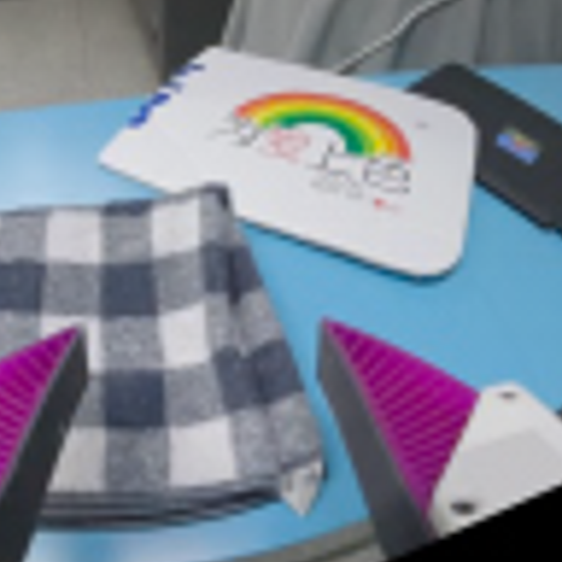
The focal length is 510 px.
Operator: What's the depth to the surface at x=84, y=494? Roughly is fine.
Robot: Looks like 202 mm.
Operator: When you look at this photo, can you tell me which of the two, the surface at x=348, y=219 or the surface at x=535, y=49, is positioned farther away from the camera that took it?
Robot: Probably the surface at x=535, y=49.
Operator: How far is the surface at x=278, y=201 from the surface at x=535, y=49? Roughly is fine.
Robot: That's roughly 780 mm.
Operator: How far from the camera would you say the surface at x=559, y=260 is? Roughly is fine.
Robot: 385 mm, roughly.
